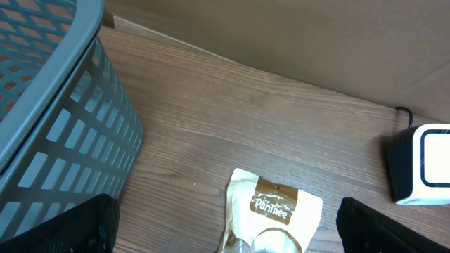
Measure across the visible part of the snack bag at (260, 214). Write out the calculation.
Actual span ≈ 14.9 cm
Edges: (226, 210), (318, 223)
Span in pixels = √((318 - 226)² + (223 - 210)²) = 93 px
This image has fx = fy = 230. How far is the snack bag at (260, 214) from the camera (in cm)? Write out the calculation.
Distance = focal length · actual span / span in pixels = 230 · 14.9 / 93 = 36.8 cm
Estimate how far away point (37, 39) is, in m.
0.311
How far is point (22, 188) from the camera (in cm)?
15.6
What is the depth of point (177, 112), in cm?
43.8
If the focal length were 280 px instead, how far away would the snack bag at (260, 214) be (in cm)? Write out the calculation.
Distance = focal length · actual span / span in pixels = 280 · 14.9 / 93 = 44.9 cm
